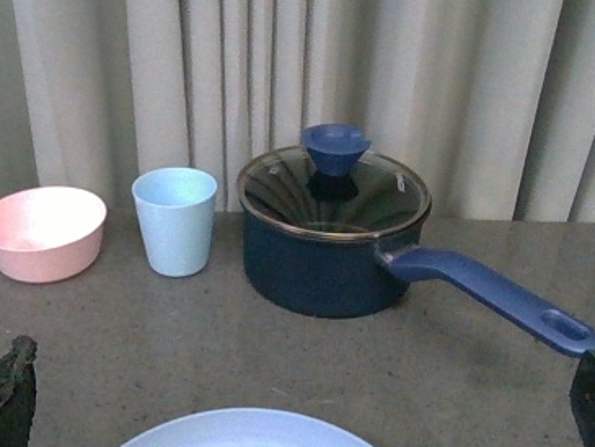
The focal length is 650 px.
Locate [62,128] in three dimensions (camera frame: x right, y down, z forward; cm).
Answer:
(-24.1, -9.8, 64.8)

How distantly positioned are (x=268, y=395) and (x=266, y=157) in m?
0.243

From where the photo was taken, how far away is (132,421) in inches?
17.65

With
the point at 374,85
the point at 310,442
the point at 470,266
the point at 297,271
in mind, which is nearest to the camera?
the point at 310,442

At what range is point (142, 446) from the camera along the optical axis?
390mm

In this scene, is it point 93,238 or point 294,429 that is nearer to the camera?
point 294,429

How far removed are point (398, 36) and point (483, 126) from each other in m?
0.136

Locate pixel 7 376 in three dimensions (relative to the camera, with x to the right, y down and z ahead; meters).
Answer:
(-0.039, 0.021, 0.085)

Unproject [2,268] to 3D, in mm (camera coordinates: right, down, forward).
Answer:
(-272, 41, 577)

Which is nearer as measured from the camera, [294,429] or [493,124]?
[294,429]

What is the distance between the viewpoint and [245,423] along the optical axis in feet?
1.370

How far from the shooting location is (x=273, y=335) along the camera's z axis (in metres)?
0.540

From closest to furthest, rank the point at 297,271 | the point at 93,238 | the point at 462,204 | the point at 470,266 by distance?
the point at 470,266 → the point at 297,271 → the point at 93,238 → the point at 462,204

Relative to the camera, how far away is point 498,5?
2.057ft

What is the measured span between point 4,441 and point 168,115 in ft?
1.937

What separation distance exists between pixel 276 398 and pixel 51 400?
16.4 cm

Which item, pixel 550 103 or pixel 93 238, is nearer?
pixel 93 238

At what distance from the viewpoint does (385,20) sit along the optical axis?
2.091 ft

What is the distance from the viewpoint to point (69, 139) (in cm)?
65.7

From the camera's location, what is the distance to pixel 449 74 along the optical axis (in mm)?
679

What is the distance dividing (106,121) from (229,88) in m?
0.141

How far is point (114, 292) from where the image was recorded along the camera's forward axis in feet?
1.903

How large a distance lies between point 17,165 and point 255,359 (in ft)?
1.275
